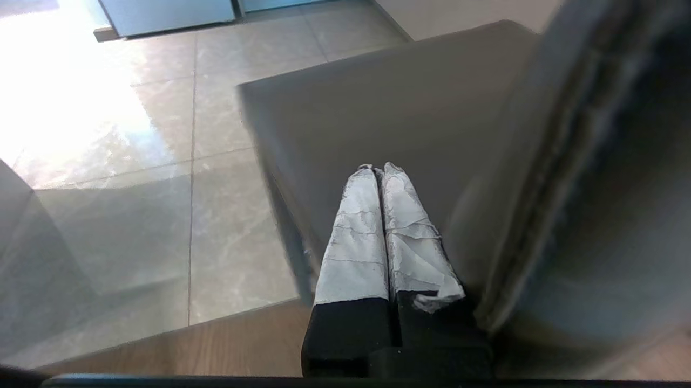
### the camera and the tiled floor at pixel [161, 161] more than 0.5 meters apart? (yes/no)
yes

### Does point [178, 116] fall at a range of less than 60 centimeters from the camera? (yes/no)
no

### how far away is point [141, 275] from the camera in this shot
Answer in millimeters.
It's about 853 millimeters away.

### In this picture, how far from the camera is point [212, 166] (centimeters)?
Looks like 108 centimeters.

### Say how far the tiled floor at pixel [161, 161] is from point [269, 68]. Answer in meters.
About 0.59 meters.

